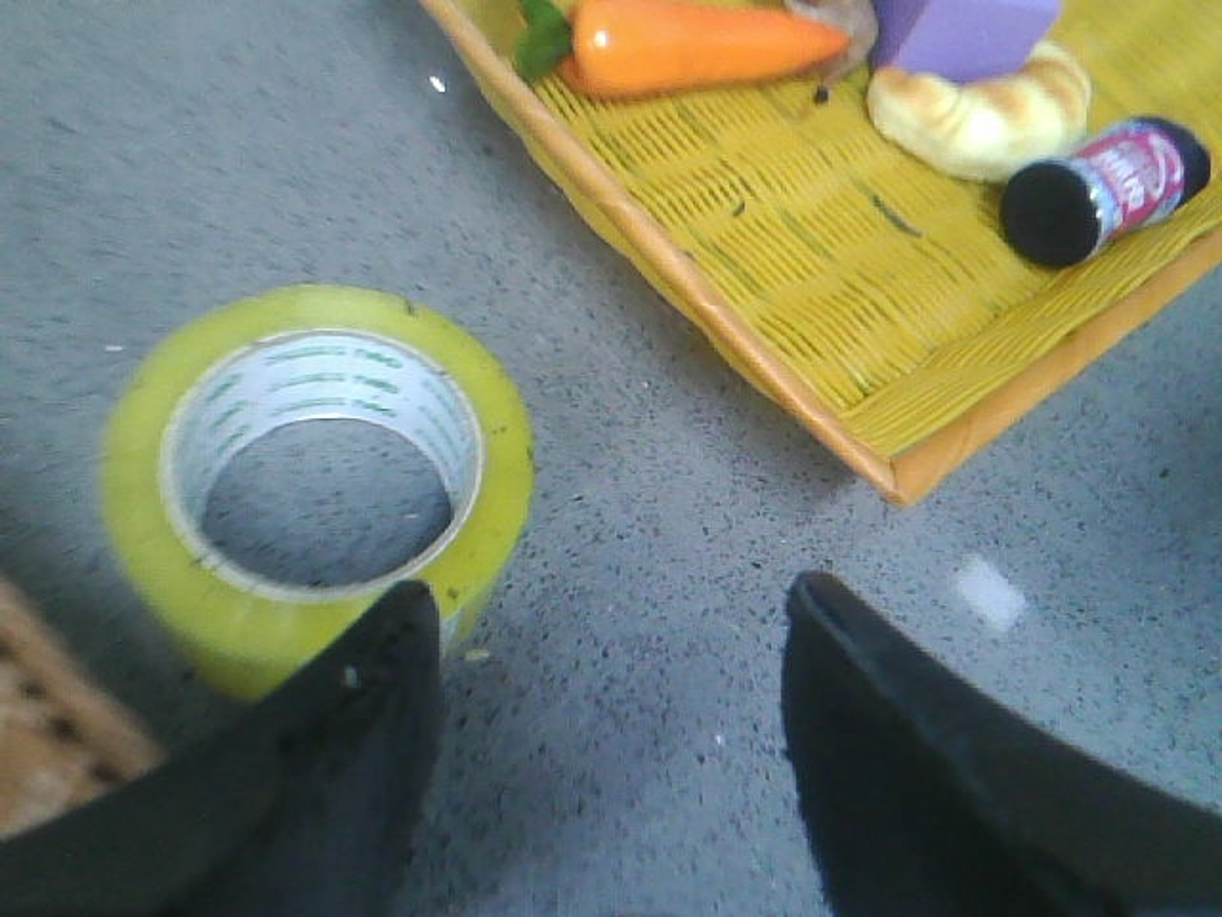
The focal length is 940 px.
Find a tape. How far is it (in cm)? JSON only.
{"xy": [506, 461], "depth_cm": 27.2}
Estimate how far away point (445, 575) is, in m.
0.250
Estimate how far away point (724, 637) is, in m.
0.311
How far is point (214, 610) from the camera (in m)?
0.228
